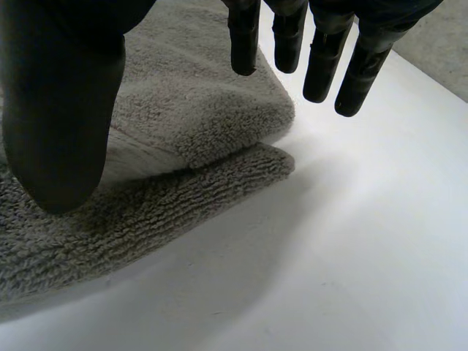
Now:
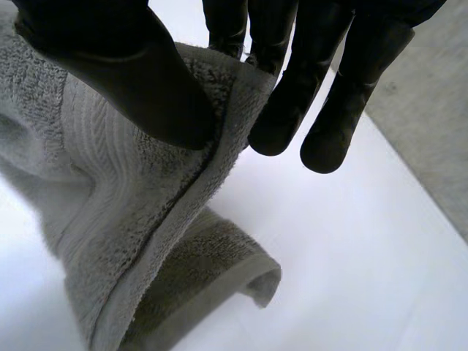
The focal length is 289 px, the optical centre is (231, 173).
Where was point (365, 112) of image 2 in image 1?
[442, 86]
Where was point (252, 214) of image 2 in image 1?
[375, 198]
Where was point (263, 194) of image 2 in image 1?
[377, 170]
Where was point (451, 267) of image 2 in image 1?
out of view
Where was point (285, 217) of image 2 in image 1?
[419, 201]
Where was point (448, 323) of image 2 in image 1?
out of view
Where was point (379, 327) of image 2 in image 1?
out of view
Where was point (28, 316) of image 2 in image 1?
out of view
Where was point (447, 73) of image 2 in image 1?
out of view
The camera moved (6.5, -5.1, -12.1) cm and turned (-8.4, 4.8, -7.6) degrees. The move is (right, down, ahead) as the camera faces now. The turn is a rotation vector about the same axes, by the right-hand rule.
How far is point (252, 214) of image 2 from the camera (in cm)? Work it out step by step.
Same point in image 1: (375, 198)
Lens distortion: small
Without the rotation = (375, 198) rotated by (8.4, -4.8, 7.6) degrees = (344, 172)
Parallax in x = 344 - 252 = 92 px
Pixels from centre = 344 - 231 = 113 px
Depth = (focal length * move right - pixels from centre * move ahead) / parallax = (289 * 6.5 - 113 * (-12.1)) / 92 = (1878.5 - (-1367.3)) / 92 = 3245.8 / 92 = 35.3 cm
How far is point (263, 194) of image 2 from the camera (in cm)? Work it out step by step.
Same point in image 1: (377, 170)
Lens distortion: small
Without the rotation = (377, 170) rotated by (8.4, -4.8, 7.6) degrees = (351, 146)
Parallax in x = 351 - 263 = 88 px
Pixels from centre = 351 - 231 = 120 px
Depth = (focal length * move right - pixels from centre * move ahead) / parallax = (289 * 6.5 - 120 * (-12.1)) / 88 = (1878.5 - (-1452)) / 88 = 3330.5 / 88 = 37.8 cm
